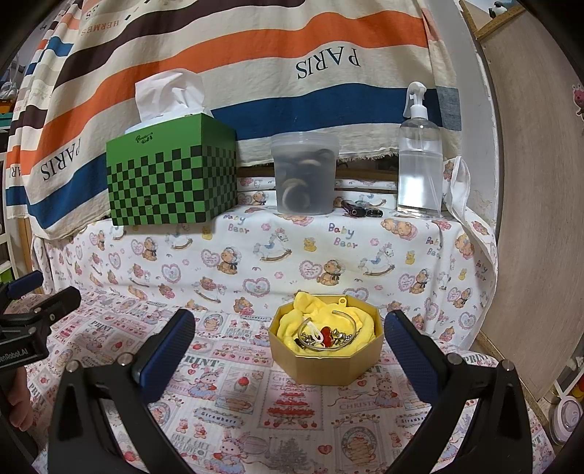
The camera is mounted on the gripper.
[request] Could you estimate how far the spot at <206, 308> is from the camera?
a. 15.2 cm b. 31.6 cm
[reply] b
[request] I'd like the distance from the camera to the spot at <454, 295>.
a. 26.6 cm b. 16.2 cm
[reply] a
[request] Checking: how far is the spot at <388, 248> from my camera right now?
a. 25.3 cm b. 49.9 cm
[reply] a
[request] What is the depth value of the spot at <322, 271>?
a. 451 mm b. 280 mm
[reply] b
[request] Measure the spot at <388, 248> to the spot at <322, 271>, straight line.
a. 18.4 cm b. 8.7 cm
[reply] b
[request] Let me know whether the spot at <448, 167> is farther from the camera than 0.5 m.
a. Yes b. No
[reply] b
